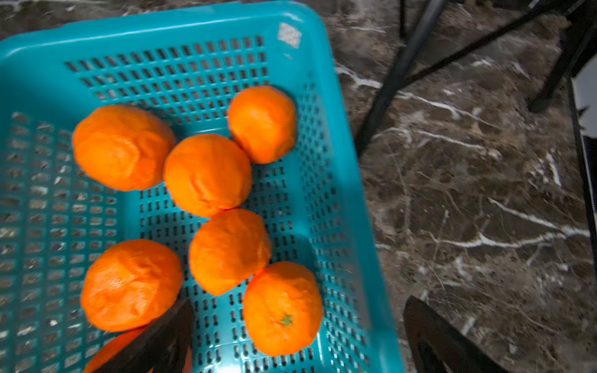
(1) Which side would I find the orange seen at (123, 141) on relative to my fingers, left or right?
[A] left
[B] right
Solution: A
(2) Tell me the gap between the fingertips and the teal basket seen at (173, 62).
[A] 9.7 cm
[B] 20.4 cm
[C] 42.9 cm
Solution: B
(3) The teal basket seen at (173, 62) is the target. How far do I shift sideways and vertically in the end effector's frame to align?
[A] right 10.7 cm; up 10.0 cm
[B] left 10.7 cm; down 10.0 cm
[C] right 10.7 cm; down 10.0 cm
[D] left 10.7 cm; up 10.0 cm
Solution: D
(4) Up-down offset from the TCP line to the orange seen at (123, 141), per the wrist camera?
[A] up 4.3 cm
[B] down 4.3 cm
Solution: A
